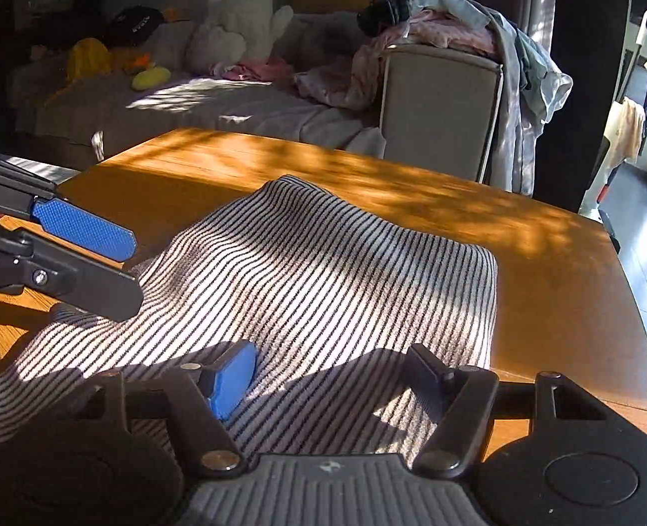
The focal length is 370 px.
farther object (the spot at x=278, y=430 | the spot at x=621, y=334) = spot at x=621, y=334
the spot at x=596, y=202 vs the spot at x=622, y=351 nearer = spot at x=622, y=351
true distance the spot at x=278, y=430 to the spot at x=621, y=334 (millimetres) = 244
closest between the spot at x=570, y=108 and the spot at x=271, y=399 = spot at x=271, y=399
